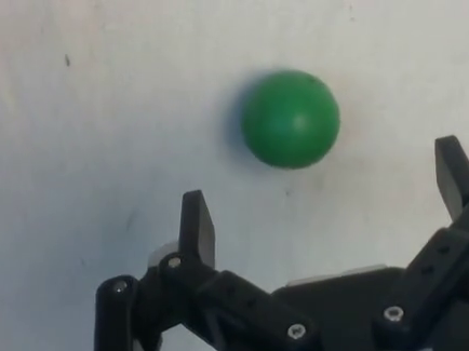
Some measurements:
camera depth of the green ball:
27.5 centimetres
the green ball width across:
4.2 centimetres
